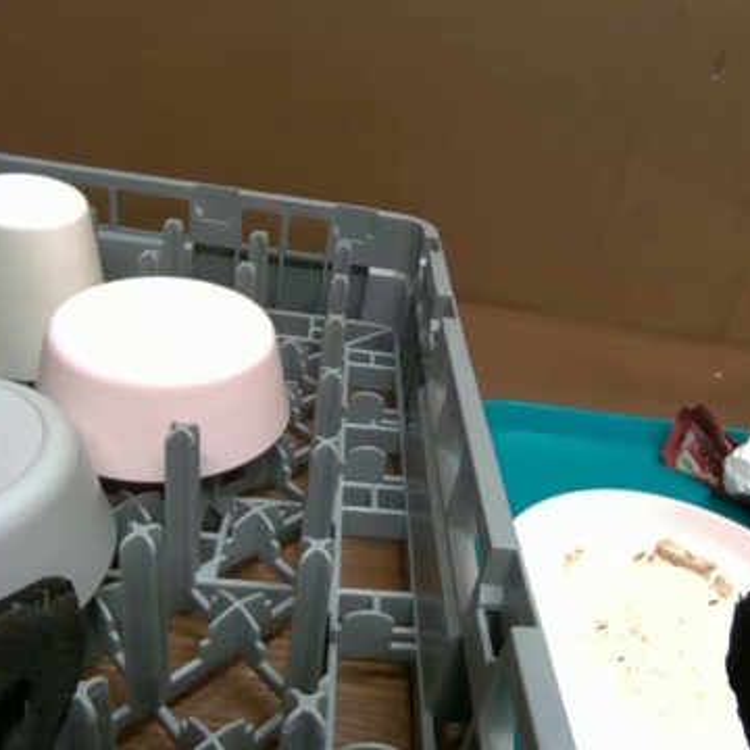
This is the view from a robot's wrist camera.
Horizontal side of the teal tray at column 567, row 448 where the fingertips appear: left
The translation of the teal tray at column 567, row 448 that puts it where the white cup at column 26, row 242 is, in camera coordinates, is 281 mm to the left, 109 mm up and 128 mm back.
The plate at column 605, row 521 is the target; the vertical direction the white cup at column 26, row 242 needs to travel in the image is down.
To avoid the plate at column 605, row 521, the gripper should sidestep left.
